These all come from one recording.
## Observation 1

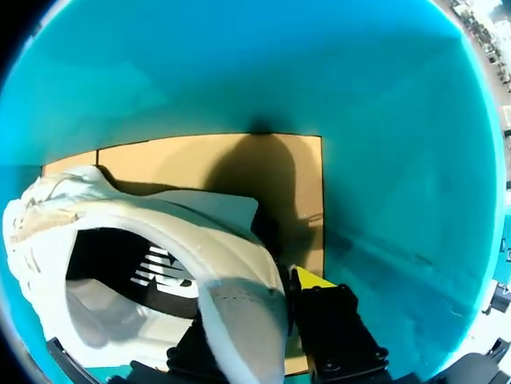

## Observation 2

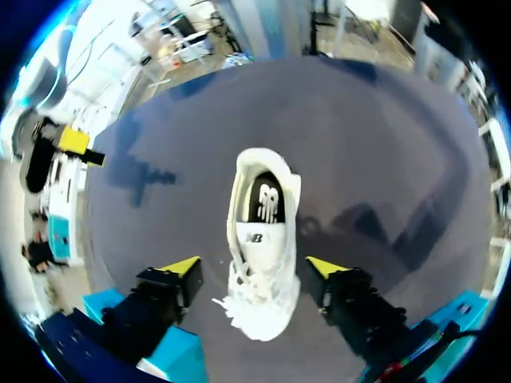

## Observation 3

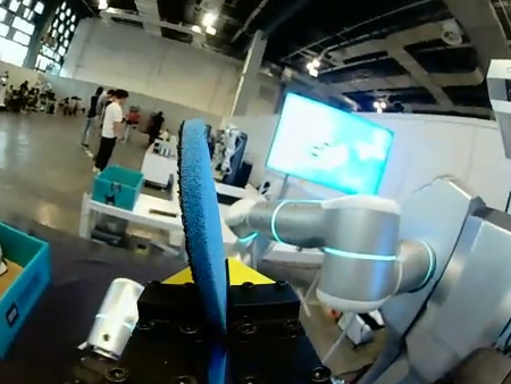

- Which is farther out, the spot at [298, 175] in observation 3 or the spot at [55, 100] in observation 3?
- The spot at [55, 100] in observation 3
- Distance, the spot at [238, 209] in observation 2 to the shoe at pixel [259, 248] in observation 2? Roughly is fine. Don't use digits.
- Fifty-nine millimetres
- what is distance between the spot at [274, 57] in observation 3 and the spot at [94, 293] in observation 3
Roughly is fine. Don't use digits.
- Seven thousand eight hundred one millimetres
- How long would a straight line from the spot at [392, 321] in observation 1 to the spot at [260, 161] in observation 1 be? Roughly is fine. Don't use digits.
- One hundred thirty-seven millimetres
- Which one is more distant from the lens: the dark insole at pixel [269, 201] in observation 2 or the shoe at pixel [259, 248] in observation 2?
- The dark insole
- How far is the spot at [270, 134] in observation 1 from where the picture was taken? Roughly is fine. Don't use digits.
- One hundred forty-four millimetres
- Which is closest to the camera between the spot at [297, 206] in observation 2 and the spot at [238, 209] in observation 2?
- The spot at [238, 209] in observation 2
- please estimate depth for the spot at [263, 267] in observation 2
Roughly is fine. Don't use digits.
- One hundred seventy millimetres
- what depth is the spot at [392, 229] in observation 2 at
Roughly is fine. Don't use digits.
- Two hundred sixteen millimetres
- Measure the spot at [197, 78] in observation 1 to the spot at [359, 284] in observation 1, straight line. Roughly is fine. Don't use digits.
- One hundred forty millimetres
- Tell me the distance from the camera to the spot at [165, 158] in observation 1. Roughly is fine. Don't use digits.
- One hundred forty millimetres
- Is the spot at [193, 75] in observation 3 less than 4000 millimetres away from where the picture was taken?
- No
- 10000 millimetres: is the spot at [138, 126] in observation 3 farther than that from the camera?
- No
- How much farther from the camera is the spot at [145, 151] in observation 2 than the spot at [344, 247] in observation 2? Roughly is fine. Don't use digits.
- One hundred thirty-two millimetres
